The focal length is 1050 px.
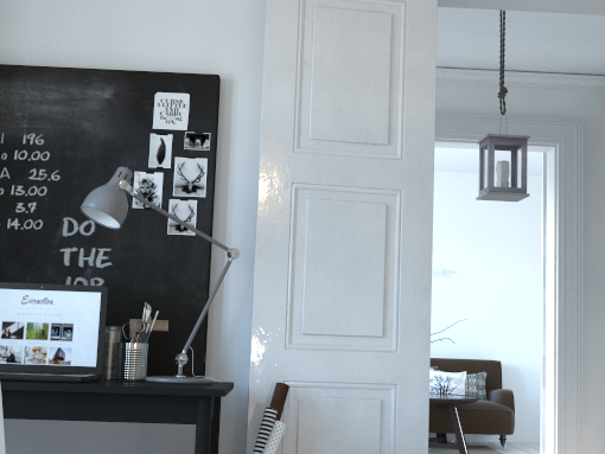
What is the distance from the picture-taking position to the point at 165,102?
13.1ft

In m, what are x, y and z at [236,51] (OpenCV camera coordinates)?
(-0.25, -0.68, 4.07)

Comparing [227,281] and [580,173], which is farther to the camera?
[580,173]

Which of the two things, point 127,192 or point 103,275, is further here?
point 103,275

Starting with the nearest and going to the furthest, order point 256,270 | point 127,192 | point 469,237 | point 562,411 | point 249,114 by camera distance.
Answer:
point 127,192
point 256,270
point 249,114
point 562,411
point 469,237

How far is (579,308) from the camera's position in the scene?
6.98 meters

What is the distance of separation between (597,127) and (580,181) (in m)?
0.42

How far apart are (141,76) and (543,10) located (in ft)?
5.50

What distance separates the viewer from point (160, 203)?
394 cm

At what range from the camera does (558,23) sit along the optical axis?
6.05 metres

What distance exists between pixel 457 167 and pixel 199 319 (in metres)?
7.57

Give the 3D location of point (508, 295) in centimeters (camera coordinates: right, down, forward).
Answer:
(217, 72, 1103)

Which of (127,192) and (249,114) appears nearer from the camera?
(127,192)

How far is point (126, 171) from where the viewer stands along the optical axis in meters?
3.54

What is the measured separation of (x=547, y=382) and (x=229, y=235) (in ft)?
12.6

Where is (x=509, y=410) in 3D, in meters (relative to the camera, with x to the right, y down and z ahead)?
(1.97, 1.74, 10.00)

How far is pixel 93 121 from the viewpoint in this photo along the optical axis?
3.97 metres

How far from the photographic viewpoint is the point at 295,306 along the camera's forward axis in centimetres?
382

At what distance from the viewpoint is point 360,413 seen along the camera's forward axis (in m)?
3.82

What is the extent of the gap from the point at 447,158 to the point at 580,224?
11.4ft

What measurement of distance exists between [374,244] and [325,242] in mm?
184

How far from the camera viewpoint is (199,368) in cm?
387

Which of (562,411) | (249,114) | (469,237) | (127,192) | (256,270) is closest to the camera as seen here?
(127,192)
